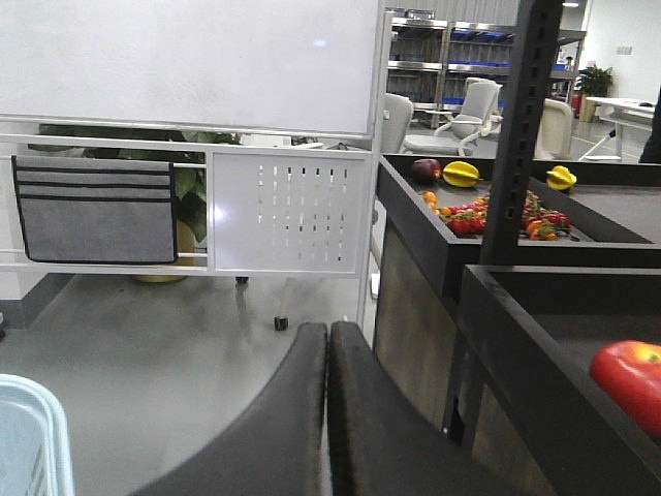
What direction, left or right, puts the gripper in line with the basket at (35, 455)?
left
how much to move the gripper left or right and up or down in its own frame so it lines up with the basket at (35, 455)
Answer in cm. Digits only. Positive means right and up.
-18.8, -18.3
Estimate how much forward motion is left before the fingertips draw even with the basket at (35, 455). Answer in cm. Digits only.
15.9
